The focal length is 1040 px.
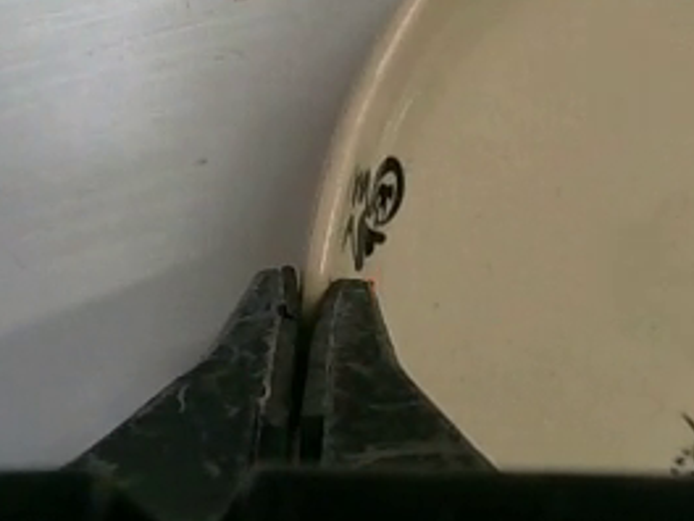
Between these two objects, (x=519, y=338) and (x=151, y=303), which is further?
(x=519, y=338)

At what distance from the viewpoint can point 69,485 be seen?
0.137ft

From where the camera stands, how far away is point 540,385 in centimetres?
20.6

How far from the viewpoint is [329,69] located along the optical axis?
18.1 cm

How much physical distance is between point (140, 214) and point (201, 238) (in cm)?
1.1

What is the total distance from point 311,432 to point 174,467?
0.014 m

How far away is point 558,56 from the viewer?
0.629 ft

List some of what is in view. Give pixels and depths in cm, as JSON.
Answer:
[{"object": "cream round plate", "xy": [616, 177], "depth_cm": 20.7}]

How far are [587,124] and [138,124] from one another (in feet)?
0.286

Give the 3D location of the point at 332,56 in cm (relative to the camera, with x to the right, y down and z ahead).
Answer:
(-0.2, -3.6, 18.1)

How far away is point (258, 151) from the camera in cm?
17.8

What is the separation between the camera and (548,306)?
0.204 m

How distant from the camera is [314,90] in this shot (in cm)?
18.0

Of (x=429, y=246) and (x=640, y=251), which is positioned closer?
(x=429, y=246)

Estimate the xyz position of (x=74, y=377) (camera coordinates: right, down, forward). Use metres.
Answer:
(-0.045, 0.019, 0.173)

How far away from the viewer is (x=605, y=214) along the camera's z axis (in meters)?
0.208

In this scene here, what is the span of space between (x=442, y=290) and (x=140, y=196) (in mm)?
56
